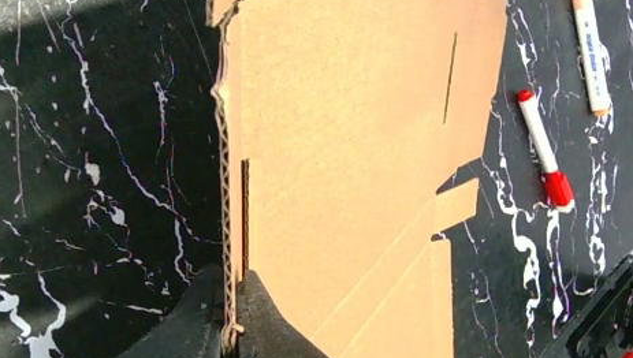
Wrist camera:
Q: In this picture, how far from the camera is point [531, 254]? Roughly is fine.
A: 0.48 meters
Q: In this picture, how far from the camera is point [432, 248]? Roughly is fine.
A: 0.37 meters
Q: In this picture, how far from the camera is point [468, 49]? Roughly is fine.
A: 0.33 meters
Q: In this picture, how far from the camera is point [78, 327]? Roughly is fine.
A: 0.23 meters
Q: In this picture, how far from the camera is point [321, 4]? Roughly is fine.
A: 0.17 meters
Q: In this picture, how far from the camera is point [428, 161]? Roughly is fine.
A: 0.31 meters
